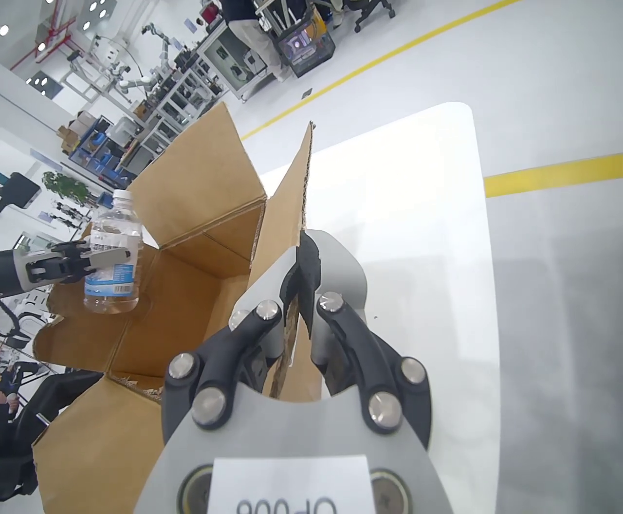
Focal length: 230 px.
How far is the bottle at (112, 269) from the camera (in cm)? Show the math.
Physical size ≈ 18.1 cm
Endpoints: (110, 313), (118, 190)
Size in the image = √((118 - 110)² + (313 - 190)²) = 123 px
Depth = focal length × physical size / size in the image = 230 × 18.1 / 123 = 33.8 cm
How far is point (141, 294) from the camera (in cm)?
40.4
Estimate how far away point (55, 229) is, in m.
5.139
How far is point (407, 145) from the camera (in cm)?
40.0
